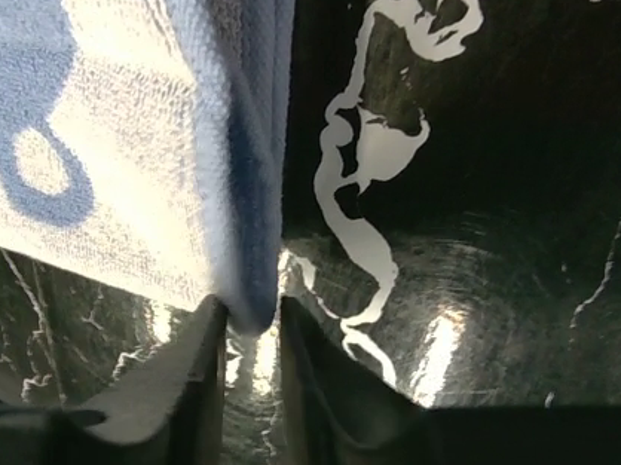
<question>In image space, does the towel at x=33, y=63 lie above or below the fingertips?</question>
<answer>above</answer>
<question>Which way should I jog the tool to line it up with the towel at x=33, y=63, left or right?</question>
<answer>left</answer>
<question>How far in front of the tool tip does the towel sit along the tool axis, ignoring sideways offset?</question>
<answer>3.5 cm</answer>
